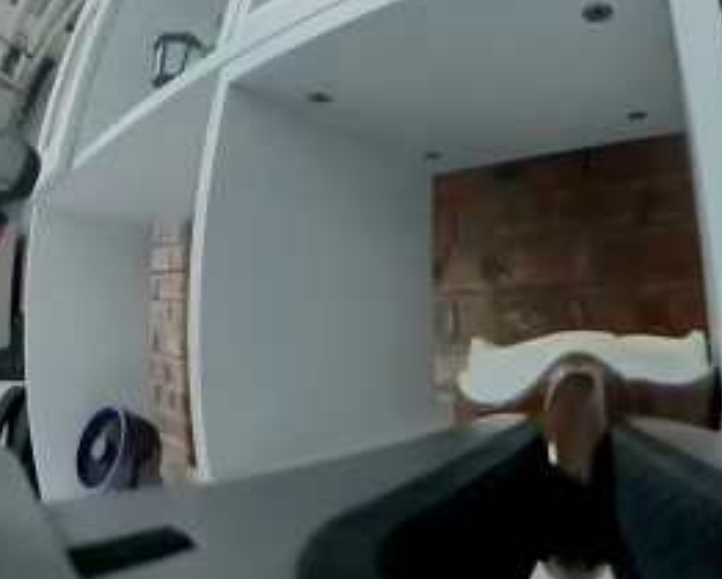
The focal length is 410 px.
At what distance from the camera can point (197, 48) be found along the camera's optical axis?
0.548 m

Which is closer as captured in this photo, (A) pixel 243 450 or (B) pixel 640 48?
(B) pixel 640 48

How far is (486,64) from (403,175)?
180 millimetres

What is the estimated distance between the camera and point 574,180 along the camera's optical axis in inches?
15.95

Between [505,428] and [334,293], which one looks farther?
[334,293]

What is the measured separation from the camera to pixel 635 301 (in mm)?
362

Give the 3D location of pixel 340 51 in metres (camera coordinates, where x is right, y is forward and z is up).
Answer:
(-0.020, 0.218, 0.127)

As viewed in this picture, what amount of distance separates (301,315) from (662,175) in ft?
1.200

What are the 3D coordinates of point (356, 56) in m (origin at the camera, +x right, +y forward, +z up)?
(-0.011, 0.222, 0.127)

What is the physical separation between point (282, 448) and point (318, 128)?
0.719 feet

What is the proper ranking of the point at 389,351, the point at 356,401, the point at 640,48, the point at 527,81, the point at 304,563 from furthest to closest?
the point at 389,351 > the point at 356,401 > the point at 527,81 > the point at 640,48 > the point at 304,563

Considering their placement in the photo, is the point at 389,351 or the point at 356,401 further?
the point at 389,351

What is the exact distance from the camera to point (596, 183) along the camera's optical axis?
0.388 metres

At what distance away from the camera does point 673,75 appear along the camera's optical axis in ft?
0.583

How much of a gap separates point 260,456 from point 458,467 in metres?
0.219

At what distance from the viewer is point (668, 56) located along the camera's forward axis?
16.1cm

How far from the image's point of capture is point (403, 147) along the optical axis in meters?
0.354

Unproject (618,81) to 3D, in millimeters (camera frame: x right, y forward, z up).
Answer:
(148, 198, 128)

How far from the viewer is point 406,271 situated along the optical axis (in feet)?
1.277

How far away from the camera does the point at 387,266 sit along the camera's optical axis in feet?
1.216

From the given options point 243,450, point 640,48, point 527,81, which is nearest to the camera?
point 640,48

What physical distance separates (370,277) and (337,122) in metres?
0.124

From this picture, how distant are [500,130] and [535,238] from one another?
0.180 metres
